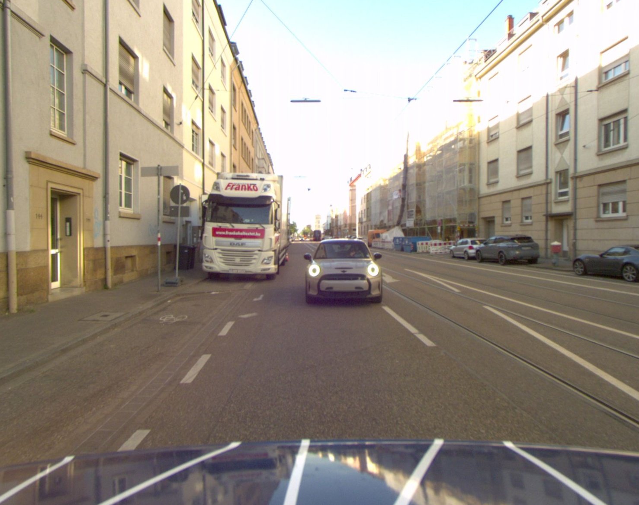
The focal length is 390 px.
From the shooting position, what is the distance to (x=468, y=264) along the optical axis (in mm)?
22850

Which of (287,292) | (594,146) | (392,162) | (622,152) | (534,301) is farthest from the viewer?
(392,162)

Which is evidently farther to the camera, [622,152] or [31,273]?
[622,152]

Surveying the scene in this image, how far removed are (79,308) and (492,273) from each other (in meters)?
15.0

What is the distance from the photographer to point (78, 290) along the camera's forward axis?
9232mm

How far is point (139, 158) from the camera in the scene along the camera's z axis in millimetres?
12526

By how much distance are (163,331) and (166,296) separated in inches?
135

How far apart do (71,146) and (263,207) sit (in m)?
5.62

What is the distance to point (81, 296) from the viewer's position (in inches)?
358

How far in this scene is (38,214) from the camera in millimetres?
7644

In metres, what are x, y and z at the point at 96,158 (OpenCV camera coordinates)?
(-5.76, -2.43, 9.86)

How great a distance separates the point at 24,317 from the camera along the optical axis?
7.18 m

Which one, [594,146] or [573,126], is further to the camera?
[573,126]

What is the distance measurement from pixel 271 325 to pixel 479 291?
22.0 feet

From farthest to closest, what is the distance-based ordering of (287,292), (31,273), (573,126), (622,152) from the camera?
(573,126) → (622,152) → (287,292) → (31,273)

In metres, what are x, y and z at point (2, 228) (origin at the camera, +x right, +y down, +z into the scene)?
(-5.50, -0.41, 6.60)

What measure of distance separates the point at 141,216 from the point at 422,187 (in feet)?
128

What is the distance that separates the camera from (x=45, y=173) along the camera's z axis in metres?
7.79

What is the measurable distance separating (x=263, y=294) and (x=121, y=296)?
3.66 meters

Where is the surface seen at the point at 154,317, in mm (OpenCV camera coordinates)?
(-3415, 1326, 8017)

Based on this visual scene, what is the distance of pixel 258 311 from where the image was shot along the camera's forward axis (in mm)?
8712

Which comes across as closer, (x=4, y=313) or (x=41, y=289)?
(x=4, y=313)

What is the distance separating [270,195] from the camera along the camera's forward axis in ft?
42.7
